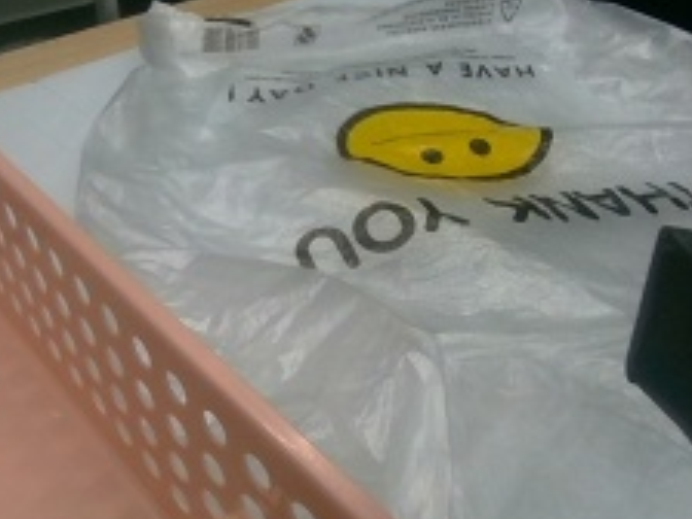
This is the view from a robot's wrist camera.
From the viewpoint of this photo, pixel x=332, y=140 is 0.386 meters away.
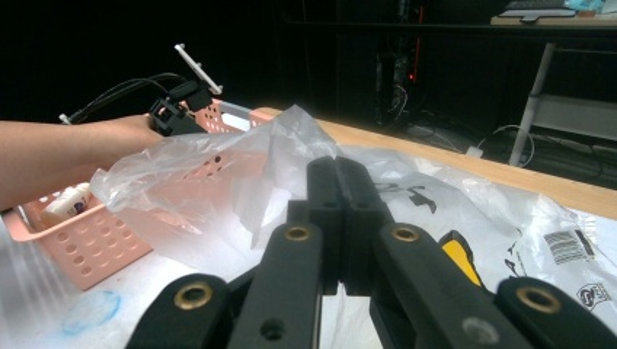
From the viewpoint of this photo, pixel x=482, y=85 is 1.653 meters away.
